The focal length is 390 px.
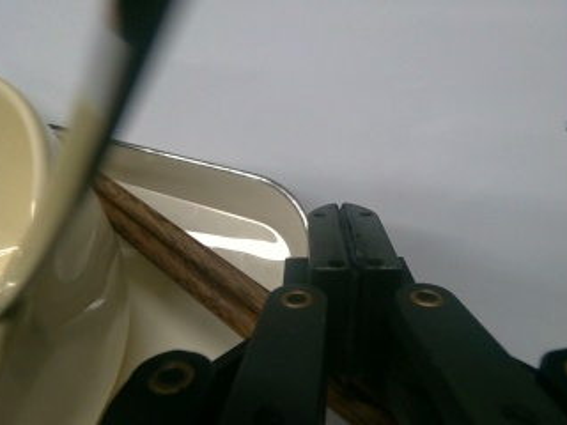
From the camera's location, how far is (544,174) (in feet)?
0.418

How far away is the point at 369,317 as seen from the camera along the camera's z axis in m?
0.076

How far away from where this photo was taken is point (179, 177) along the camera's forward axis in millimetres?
144

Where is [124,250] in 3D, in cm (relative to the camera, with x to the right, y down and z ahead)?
(-5.3, 1.3, 13.3)

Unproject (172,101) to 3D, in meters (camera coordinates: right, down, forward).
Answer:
(-0.051, -0.052, 0.182)

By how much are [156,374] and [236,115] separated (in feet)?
0.427

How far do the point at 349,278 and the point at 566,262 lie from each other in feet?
0.267

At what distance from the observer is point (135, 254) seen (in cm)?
13.1

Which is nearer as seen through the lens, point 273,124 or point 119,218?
point 119,218

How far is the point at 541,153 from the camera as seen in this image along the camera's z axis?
5.19 inches

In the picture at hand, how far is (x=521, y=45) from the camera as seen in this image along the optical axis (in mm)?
159

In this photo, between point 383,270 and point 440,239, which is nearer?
point 383,270

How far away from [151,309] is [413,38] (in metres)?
0.159

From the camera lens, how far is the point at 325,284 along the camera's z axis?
7.6cm

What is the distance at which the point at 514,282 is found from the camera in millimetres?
112

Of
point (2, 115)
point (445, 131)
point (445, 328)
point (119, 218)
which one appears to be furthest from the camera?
point (445, 131)

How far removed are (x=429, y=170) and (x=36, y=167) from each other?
0.386 feet

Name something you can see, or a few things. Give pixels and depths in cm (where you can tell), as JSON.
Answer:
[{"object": "plate", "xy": [224, 220], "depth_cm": 14.1}, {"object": "brown chopsticks", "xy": [188, 266], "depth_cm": 10.3}, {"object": "blurred spoon handle", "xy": [98, 107]}]
